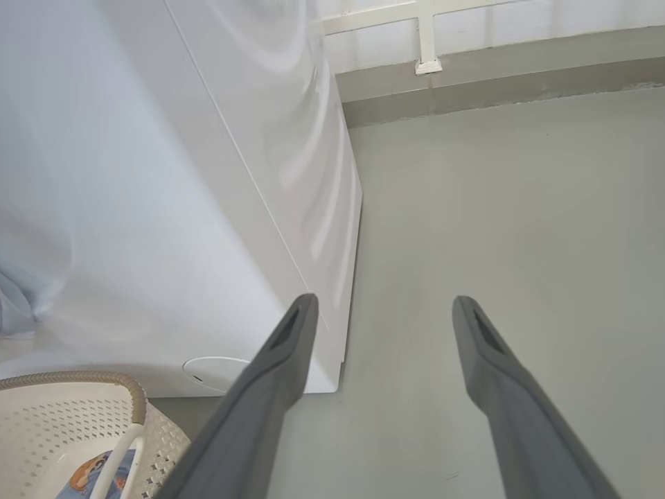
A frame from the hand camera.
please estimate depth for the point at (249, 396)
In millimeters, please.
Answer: 67 millimeters
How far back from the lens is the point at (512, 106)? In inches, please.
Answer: 29.7 inches
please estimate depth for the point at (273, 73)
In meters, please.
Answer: 0.294 meters
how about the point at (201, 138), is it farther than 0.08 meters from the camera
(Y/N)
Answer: Y
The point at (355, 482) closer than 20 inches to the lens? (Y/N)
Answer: Y
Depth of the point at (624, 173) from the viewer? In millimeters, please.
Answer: 515 millimeters
